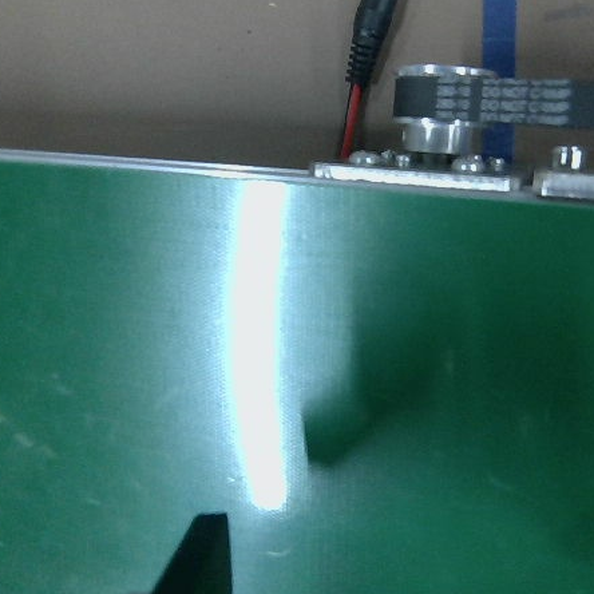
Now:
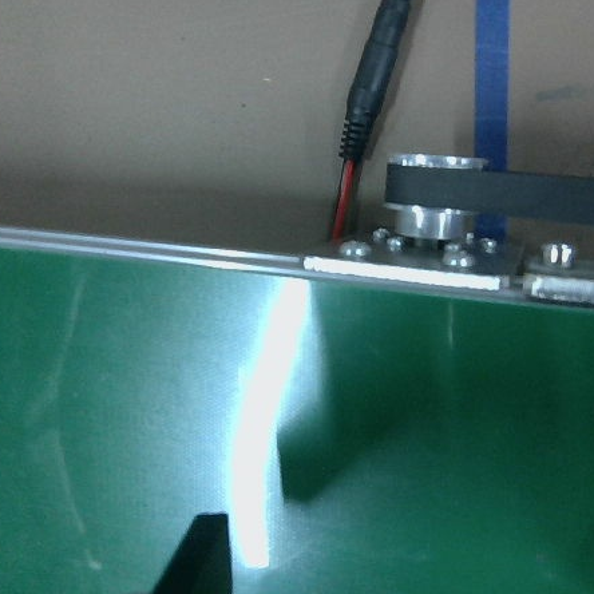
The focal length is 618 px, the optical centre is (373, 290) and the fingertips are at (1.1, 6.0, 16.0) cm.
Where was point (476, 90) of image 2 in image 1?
[484, 11]
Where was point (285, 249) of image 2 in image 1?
[294, 164]
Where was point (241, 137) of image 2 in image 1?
[247, 65]
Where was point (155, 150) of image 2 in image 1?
[159, 80]
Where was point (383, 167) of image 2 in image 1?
[391, 88]
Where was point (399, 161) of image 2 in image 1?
[408, 72]
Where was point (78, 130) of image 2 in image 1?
[79, 61]
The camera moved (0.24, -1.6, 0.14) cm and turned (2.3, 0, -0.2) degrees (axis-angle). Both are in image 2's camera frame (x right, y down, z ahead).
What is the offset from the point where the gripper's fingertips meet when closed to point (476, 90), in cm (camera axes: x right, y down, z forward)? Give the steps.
In image 1: (484, 11)
Lens distortion: small
With the camera's turn undone = (484, 11) rotated by (-2.3, 0, 0.2) degrees = (483, 41)
Disparity in y = 41 - 90 = -49 px
Pixels from centre = 41 - 290 = -249 px
Depth = (focal length · move down - pixels from centre · move ahead) / disparity = (618 · (-1.6) - (-249) · 0.14) / (-49) = (-988.8 - (-34.86)) / (-49) = -953.94 / (-49) = 19.5 cm
Right of the camera = (x - centre x) · depth / focal length = (476 - 373) · 19.5 / 618 = 3.2 cm
Down from the camera = (y - centre y) · depth / focal length = (90 - 290) · 19.5 / 618 = -6.3 cm
From the fingertips = (right, down, depth) - fingertips = (3.2, -6.3, 19.5) - (1.1, 6.0, 16.0) = (2.1, -12.3, 3.5) cm
Between the fingers? no
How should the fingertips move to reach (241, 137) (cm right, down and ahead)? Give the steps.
In image 1: (247, 65)
Lens distortion: small
With the camera's turn undone = (247, 65) rotated by (-2.3, 0, 0.2) degrees = (249, 92)
Disparity in y = 92 - 137 = -45 px
Pixels from centre = 92 - 290 = -198 px
Depth = (focal length · move down - pixels from centre · move ahead) / disparity = (618 · (-1.6) - (-198) · 0.14) / (-45) = (-988.8 - (-27.72)) / (-45) = -961.08 / (-45) = 21.4 cm
Right of the camera = (x - centre x) · depth / focal length = (241 - 373) · 21.4 / 618 = -4.6 cm
Down from the camera = (y - centre y) · depth / focal length = (137 - 290) · 21.4 / 618 = -5.3 cm
From the fingertips = (right, down, depth) - fingertips = (-4.6, -5.3, 21.4) - (1.1, 6.0, 16.0) = (-5.7, -11.3, 5.4) cm
Between the fingers? no
